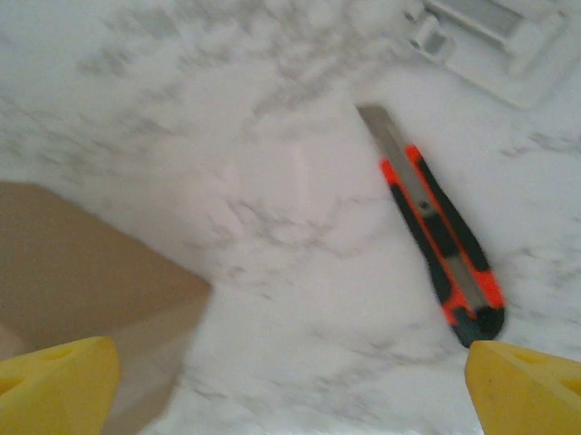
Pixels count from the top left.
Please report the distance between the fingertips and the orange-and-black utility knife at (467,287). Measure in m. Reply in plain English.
Distance from the claw tips to the orange-and-black utility knife is estimated at 0.188 m.

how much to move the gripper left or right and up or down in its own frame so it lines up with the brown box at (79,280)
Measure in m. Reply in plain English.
The sideways and vertical offset from the gripper's axis to the brown box at (79,280) is 0.133 m to the left and 0.054 m down.

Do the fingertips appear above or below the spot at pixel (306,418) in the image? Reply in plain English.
In the image, the fingertips are above the spot at pixel (306,418).

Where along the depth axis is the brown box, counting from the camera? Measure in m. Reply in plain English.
The z-distance from the camera to the brown box is 0.220 m.

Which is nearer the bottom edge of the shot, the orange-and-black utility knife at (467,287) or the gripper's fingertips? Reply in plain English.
The gripper's fingertips are closer to the bottom edge than the orange-and-black utility knife at (467,287).

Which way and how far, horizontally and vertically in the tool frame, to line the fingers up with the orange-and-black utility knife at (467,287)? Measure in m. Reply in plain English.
The sideways and vertical offset from the gripper's axis to the orange-and-black utility knife at (467,287) is 0.117 m to the right and 0.069 m down.

